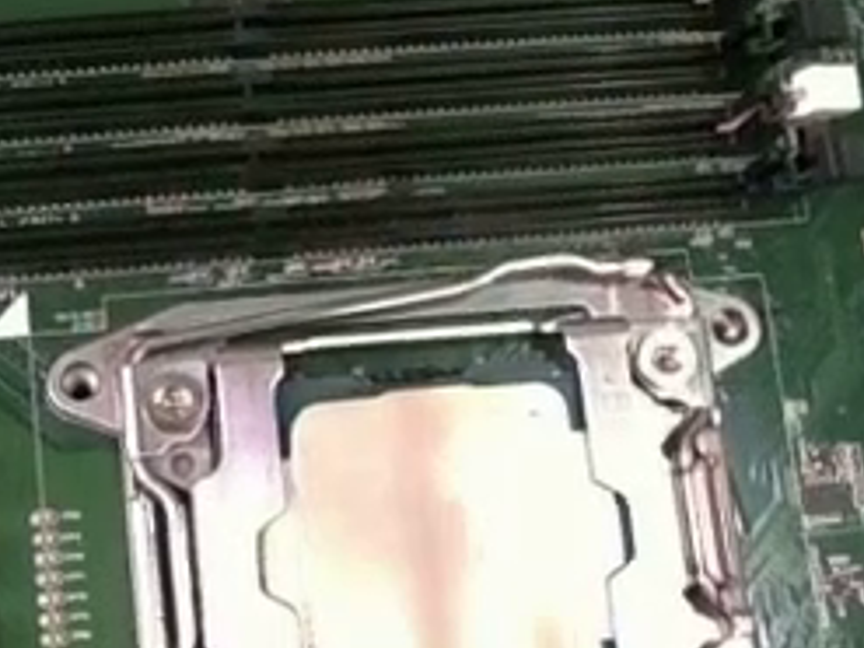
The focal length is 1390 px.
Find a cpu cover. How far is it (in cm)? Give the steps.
Pixel: (659, 471)
Edges: (134, 599), (737, 520)
Size in pixels = √((737 - 134)² + (599 - 520)²) = 608 px
True size ≈ 8.4 cm
Depth = focal length · true size / size in pixels = 1390 · 8.4 / 608 = 19.2 cm
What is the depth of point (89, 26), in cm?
19.9
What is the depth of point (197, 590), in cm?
18.6
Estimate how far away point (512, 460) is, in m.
0.188
